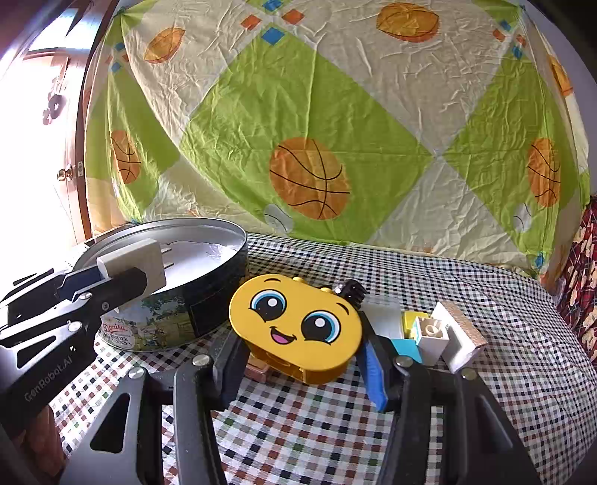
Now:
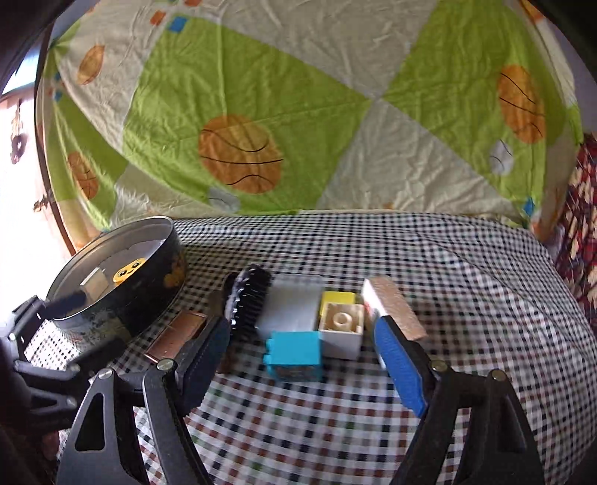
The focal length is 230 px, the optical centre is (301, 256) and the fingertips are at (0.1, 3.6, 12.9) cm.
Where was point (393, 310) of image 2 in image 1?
[463, 325]
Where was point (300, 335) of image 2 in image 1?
[402, 341]
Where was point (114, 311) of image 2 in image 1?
[187, 304]
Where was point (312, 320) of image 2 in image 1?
[400, 331]
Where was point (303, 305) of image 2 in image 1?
[389, 320]
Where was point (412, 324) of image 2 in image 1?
[477, 335]
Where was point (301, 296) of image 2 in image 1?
[386, 312]
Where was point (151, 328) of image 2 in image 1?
[218, 330]
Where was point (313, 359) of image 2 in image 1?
[418, 358]
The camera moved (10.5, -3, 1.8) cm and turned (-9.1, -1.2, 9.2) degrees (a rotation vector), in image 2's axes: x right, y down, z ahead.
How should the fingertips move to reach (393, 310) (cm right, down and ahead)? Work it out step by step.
In image 1: (463, 325)
Lens distortion: too large to triangulate
Estimated depth ≈ 17.2 cm
Right of the camera ≈ 7.5 cm
Down from the camera ≈ 4.4 cm
Offset = (right, down, depth) - fingertips = (7.5, 4.4, 17.2) - (0.1, 3.6, 12.9) = (7.4, 0.8, 4.3) cm
If I closed now, would that point be between the fingertips? no
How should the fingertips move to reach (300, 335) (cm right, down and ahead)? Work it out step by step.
In image 1: (402, 341)
Lens distortion: too large to triangulate
Estimated depth ≈ 17.5 cm
Right of the camera ≈ 0.0 cm
Down from the camera ≈ 6.3 cm
Offset = (right, down, depth) - fingertips = (0.0, 6.3, 17.5) - (0.1, 3.6, 12.9) = (-0.1, 2.7, 4.6) cm
If I closed now, would that point be between the fingertips? no
